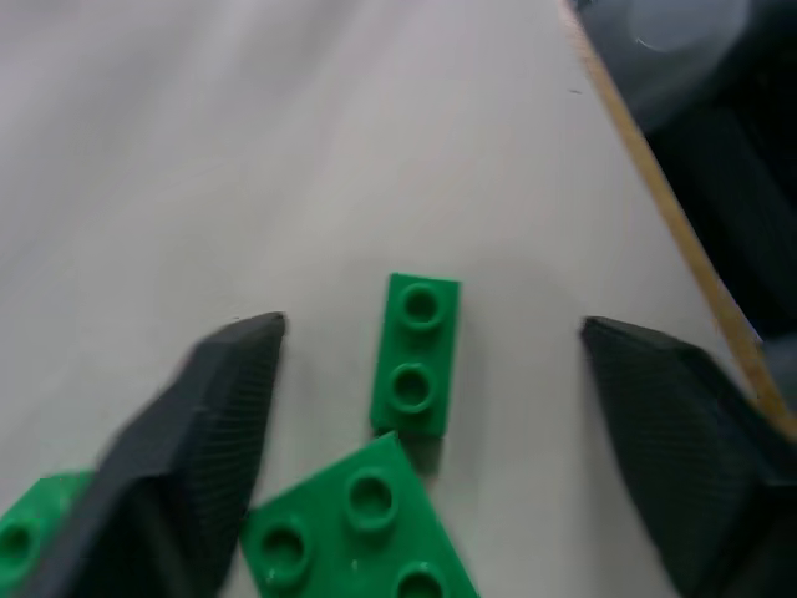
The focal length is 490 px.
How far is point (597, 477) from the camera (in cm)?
9.3
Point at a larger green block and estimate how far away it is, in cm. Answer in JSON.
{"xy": [363, 530], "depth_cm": 7.8}
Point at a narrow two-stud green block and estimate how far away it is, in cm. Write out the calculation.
Location: (417, 355)
Edge pixels: (406, 430), (424, 276)
Span in the image = √((424 - 406)² + (430 - 276)²) = 155 px
True span ≈ 3.1 cm
Depth = focal length · true span / span in the image = 490 · 3.1 / 155 = 9.8 cm
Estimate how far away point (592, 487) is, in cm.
9.3
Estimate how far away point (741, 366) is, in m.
0.097
